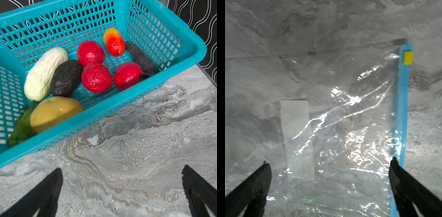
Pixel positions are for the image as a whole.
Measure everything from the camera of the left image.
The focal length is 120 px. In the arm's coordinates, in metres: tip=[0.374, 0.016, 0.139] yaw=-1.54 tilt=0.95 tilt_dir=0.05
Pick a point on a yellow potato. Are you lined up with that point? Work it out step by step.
Yellow potato: pixel (55, 112)
Spot straight below the gripper: (124, 174)
Error right in the picture: about -0.109 m
Error up in the picture: about 0.083 m
Picture right, in the arm's axes = (cos(yaw), sin(yaw)) = (cos(-1.54), sin(-1.54)) = (0.031, -1.000)
Picture up, in the arm's axes = (-sin(yaw), cos(yaw)) = (1.000, 0.031)
Move = error right * picture right + error up * picture up = -0.109 * (0.031, -1.000) + 0.083 * (1.000, 0.031) = (0.080, 0.112) m
New position = tip + move = (0.374, 0.016) + (0.080, 0.112) = (0.454, 0.128) m
Length of the move = sqrt(0.080^2 + 0.112^2) = 0.138 m
Lined up (within 0.02 m)? 0.138 >= 0.02, so no
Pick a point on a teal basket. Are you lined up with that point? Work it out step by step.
Teal basket: pixel (172, 28)
Spot straight below the gripper: (124, 174)
Error right in the picture: about 0.091 m
Error up in the picture: about 0.214 m
Picture right, in the arm's axes = (cos(yaw), sin(yaw)) = (cos(-1.54), sin(-1.54)) = (0.031, -1.000)
Picture up, in the arm's axes = (-sin(yaw), cos(yaw)) = (1.000, 0.031)
Move = error right * picture right + error up * picture up = 0.091 * (0.031, -1.000) + 0.214 * (1.000, 0.031) = (0.217, -0.084) m
New position = tip + move = (0.374, 0.016) + (0.217, -0.084) = (0.591, -0.068) m
Length of the move = sqrt(0.217^2 + (-0.084)^2) = 0.233 m
Lined up (within 0.02 m)? 0.233 >= 0.02, so no
